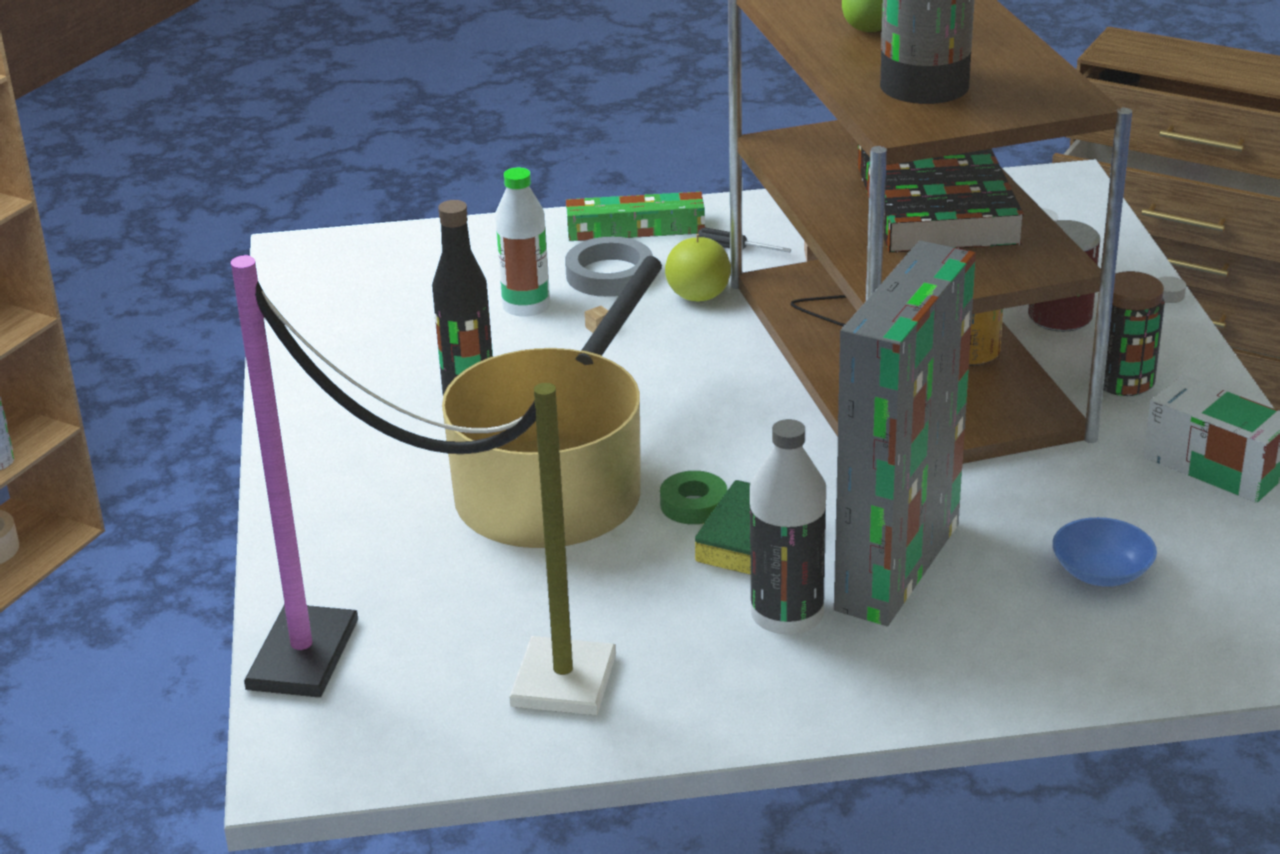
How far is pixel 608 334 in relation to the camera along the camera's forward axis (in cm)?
222.5

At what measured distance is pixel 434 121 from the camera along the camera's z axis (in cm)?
503.1

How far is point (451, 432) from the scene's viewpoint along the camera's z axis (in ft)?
6.87

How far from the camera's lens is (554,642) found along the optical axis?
190.3 cm

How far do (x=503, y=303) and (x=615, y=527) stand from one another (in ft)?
1.53

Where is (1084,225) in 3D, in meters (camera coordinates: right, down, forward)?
(0.507, -0.230, 2.410)

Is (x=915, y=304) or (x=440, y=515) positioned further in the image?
(x=440, y=515)

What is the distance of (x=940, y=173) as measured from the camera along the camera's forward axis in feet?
7.41

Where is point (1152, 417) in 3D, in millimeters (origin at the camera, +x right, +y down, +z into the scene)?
(528, -10, 2178)

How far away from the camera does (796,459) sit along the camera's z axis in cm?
190.1

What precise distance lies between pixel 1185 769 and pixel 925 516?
1.26 m

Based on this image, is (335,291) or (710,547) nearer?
(710,547)

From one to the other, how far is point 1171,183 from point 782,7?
1517 mm

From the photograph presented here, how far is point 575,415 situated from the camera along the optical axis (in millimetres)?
2246

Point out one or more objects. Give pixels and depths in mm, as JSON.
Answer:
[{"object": "box", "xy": [1215, 437], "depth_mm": 2134}]

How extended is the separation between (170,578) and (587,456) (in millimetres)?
1676

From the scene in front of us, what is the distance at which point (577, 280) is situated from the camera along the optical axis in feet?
8.31

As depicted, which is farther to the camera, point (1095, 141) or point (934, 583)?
point (1095, 141)
